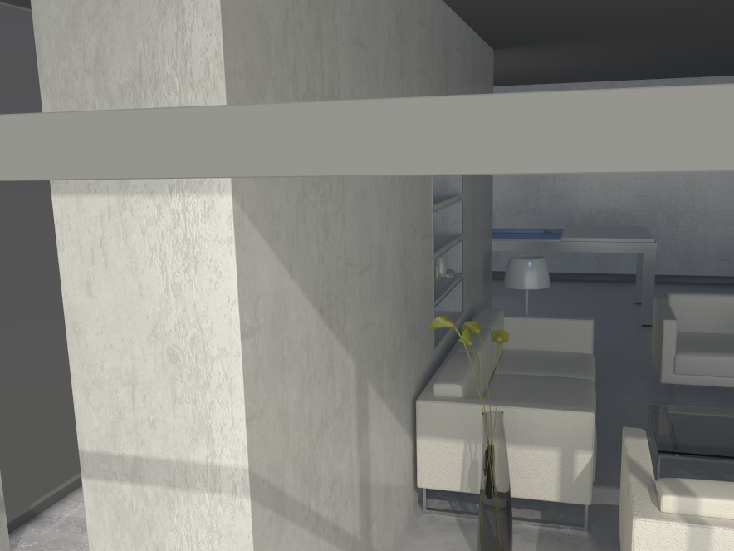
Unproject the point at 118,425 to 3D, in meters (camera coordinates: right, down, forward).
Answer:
(-0.63, 0.38, 1.88)

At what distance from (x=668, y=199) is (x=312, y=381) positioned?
797cm

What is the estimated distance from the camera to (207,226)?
1.71 metres

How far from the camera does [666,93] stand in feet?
1.40

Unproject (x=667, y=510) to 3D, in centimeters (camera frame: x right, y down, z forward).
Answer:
(95, 74, 229)

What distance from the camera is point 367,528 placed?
9.15 feet

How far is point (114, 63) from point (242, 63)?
29cm

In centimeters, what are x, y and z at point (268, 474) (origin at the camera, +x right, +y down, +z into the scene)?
(-26, 51, 190)

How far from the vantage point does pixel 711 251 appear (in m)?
8.99

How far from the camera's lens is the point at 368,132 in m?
0.48

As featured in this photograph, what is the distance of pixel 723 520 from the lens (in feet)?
7.31

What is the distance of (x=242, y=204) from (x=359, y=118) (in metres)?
1.28

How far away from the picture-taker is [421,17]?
11.3ft

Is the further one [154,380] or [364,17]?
[364,17]

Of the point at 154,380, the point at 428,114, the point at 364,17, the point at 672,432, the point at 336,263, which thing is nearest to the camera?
the point at 428,114

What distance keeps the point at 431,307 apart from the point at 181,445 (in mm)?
2162

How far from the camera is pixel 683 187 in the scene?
896 cm

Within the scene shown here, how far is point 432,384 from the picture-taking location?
11.9 ft

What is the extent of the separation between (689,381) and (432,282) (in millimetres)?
2163

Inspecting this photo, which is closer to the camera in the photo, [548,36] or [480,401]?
[480,401]

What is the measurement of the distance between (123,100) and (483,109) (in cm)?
144

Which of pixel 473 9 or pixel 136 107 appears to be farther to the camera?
pixel 473 9

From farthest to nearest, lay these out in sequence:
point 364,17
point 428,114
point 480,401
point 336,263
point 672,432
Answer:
point 672,432 > point 480,401 > point 364,17 > point 336,263 > point 428,114
